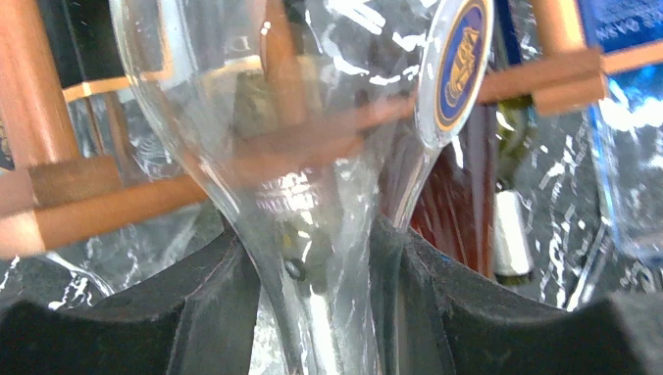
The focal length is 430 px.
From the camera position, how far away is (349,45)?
78mm

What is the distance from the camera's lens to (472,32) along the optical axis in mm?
90

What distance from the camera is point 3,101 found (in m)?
0.087

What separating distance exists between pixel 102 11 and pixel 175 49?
0.080m

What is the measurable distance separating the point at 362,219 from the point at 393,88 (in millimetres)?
31

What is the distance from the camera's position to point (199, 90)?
84 millimetres

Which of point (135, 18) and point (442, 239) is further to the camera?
point (442, 239)

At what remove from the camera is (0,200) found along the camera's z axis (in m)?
0.086

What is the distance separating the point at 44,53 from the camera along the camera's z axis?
9.1cm

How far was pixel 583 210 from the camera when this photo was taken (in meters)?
0.435

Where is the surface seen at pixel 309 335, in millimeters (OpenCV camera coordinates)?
(-6, 37, 107)

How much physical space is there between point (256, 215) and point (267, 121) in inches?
0.91

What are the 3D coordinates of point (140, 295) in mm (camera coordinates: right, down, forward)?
(-35, 20, 78)

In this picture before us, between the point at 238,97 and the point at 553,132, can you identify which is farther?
the point at 553,132

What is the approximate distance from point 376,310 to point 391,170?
0.124 feet

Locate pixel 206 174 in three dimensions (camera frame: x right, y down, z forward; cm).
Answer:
(-2.8, -0.3, 9.6)

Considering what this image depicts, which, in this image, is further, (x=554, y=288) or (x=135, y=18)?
(x=554, y=288)

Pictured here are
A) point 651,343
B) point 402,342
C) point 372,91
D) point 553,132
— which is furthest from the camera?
point 553,132

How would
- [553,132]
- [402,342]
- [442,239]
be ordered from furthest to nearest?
[553,132] → [442,239] → [402,342]

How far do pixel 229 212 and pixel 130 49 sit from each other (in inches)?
1.66

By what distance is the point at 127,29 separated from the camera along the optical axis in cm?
8.8

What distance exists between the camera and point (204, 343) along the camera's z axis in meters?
0.079

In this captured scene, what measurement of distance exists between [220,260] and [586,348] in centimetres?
7.8
